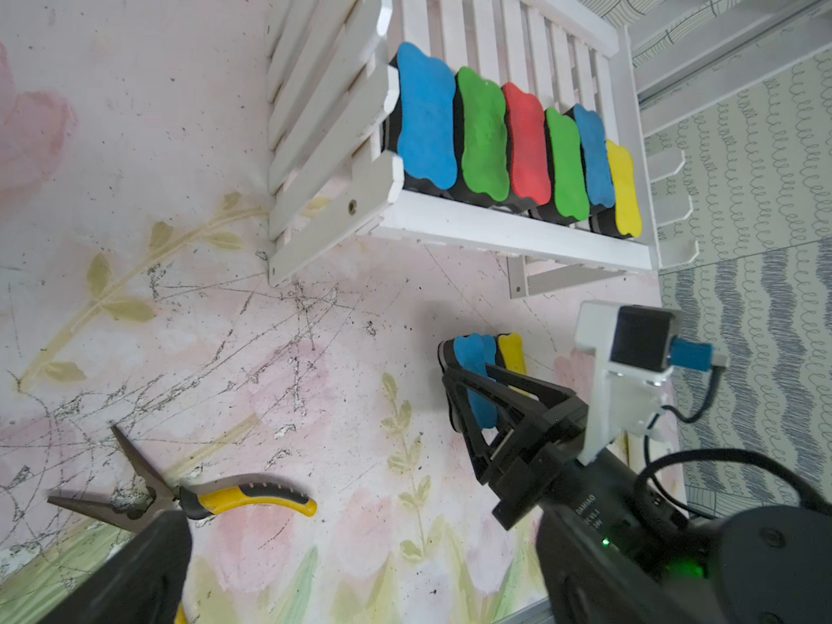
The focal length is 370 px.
Let me know the depth of the blue-topped eraser at (428, 81). Answer in centimetres.

~19.4 cm

Horizontal alignment with the blue-topped eraser at (428, 81) requires moving which way, left or right?

Right

